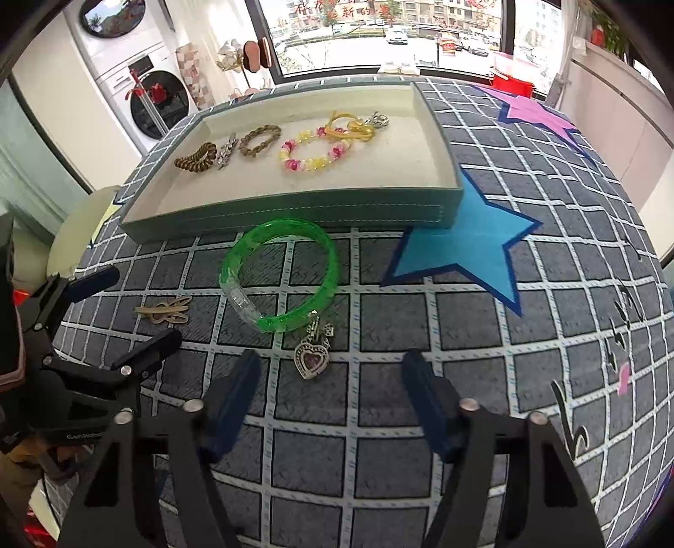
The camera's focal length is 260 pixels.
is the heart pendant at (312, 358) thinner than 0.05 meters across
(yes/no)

yes

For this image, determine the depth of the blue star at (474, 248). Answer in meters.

0.148

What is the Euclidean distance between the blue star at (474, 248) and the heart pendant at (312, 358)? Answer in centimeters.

12.1

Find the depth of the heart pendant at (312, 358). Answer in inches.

5.2

